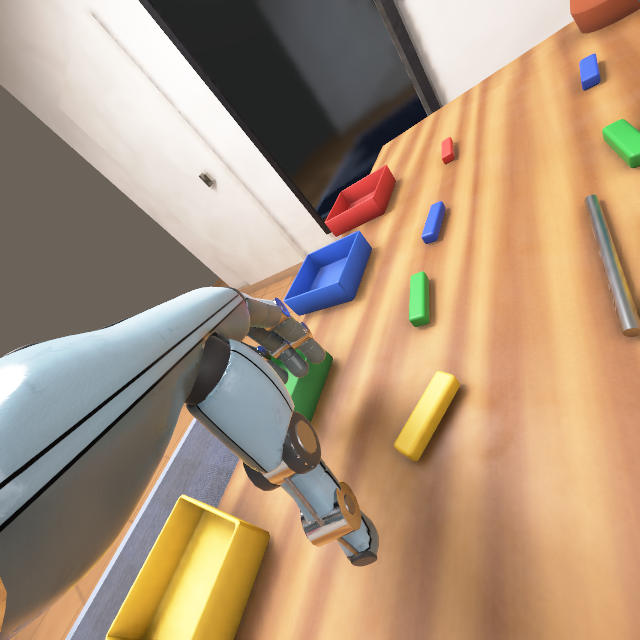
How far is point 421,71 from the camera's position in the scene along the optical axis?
1.46 m

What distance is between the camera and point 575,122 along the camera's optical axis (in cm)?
31.5

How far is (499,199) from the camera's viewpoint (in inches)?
12.36

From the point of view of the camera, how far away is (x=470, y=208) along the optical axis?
336 mm

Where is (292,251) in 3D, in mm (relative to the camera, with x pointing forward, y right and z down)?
(2649, -237, -590)

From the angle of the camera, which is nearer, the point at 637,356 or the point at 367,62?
the point at 637,356

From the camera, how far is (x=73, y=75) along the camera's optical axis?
2037 mm

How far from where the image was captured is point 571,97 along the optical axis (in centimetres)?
34.8

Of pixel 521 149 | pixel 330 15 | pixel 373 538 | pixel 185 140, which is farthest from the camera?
pixel 185 140

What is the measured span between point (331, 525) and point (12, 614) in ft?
0.32

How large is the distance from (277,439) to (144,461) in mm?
52

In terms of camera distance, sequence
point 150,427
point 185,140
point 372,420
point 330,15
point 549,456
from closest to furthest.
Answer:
point 150,427 < point 549,456 < point 372,420 < point 330,15 < point 185,140

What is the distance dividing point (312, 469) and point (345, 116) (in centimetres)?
199.2

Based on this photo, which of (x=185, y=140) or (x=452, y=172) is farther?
(x=185, y=140)

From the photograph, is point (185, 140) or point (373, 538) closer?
point (373, 538)

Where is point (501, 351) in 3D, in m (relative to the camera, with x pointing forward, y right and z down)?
(0.208, 0.123, 0.021)

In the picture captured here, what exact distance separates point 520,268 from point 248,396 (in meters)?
0.24

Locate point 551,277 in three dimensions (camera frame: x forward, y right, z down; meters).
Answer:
(0.220, 0.166, -0.030)

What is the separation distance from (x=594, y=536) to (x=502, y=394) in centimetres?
7.6

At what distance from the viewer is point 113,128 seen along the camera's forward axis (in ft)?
7.42

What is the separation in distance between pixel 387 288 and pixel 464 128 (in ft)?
1.10

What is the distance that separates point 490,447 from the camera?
6.92 inches

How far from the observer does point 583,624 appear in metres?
0.12
